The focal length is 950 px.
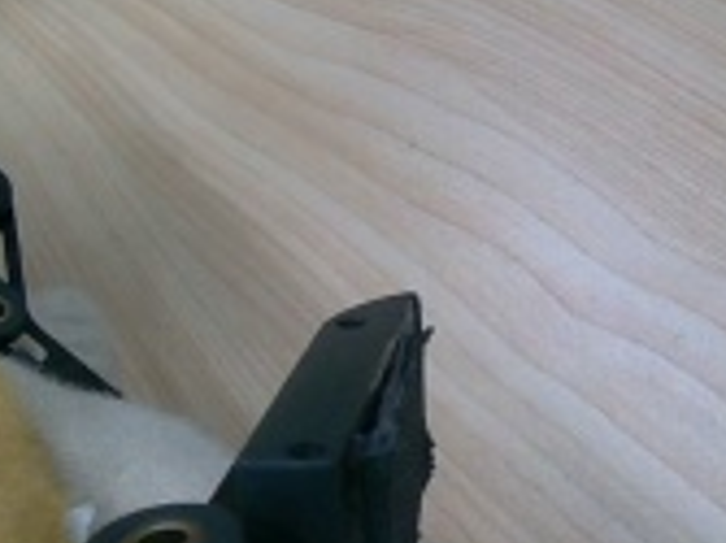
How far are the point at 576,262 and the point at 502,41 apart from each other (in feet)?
0.28

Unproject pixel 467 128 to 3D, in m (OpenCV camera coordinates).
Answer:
(0.028, -0.038, 0.251)

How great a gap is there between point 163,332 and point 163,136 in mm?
68

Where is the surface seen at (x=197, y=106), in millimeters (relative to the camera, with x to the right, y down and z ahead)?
(-44, -46, 282)

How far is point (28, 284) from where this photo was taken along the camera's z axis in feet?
0.83

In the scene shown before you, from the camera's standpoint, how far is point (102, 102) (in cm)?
29.3

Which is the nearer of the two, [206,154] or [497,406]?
[497,406]

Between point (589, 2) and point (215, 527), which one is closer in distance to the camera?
point (215, 527)

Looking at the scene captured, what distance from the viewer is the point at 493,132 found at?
0.813 ft

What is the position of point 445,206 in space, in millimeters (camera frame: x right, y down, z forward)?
(21, -16, 236)

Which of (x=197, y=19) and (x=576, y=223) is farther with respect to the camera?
(x=197, y=19)

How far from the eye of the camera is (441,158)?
0.809ft

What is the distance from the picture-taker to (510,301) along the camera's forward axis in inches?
8.40

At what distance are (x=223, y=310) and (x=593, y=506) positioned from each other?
0.330 feet

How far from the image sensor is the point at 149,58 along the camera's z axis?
300 millimetres

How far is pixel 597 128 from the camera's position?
24.0 centimetres

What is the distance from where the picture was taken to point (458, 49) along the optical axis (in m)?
0.27

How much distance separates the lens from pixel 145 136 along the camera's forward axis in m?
0.28

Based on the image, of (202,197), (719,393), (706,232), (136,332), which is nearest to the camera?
(719,393)

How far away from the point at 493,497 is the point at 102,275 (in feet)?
0.39

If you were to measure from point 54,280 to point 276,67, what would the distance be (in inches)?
3.37

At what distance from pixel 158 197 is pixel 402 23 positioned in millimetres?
86

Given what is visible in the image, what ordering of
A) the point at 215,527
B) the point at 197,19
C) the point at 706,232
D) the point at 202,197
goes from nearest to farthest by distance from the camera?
the point at 215,527 < the point at 706,232 < the point at 202,197 < the point at 197,19
